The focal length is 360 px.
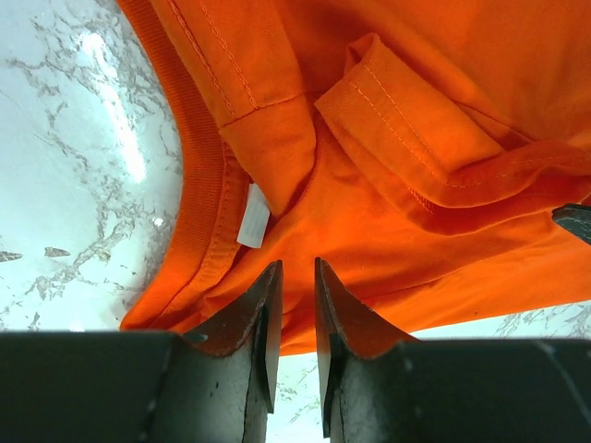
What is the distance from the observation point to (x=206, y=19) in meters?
0.107

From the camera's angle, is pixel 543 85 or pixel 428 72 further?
pixel 543 85

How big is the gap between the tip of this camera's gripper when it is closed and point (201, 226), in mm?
43

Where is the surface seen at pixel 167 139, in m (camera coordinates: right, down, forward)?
(-0.052, -0.033, 0.141)

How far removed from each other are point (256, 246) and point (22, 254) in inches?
3.87

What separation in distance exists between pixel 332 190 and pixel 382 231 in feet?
0.168

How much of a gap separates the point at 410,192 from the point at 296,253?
5.9 centimetres

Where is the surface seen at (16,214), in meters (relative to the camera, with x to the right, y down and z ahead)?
(-0.112, -0.003, 0.141)

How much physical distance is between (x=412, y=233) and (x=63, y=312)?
17.9 cm

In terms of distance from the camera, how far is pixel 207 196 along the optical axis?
149 millimetres

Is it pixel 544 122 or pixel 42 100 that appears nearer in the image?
pixel 42 100

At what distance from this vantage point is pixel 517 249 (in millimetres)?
202

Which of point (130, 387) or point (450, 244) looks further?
point (450, 244)

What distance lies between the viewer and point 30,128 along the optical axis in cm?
12.6

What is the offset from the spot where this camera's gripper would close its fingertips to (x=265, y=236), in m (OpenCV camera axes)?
(-0.013, -0.013, 0.005)

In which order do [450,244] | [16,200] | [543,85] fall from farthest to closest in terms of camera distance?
[450,244] → [543,85] → [16,200]

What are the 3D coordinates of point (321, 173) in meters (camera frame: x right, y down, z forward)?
(0.008, -0.019, 0.139)

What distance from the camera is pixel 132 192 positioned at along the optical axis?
149 mm

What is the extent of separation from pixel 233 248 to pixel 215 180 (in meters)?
0.030

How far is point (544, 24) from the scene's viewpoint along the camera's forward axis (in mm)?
150

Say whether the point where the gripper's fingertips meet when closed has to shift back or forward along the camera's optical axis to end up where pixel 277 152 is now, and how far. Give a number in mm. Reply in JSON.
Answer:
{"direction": "back", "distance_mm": 22}

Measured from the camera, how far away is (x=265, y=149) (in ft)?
0.413

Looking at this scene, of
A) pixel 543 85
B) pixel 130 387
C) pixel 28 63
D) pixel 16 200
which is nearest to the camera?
pixel 130 387

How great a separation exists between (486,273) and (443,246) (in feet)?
0.139

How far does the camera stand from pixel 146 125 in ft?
0.446

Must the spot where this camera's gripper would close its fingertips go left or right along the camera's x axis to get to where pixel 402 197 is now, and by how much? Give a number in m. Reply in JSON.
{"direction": "right", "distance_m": 0.047}

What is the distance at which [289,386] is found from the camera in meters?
0.263
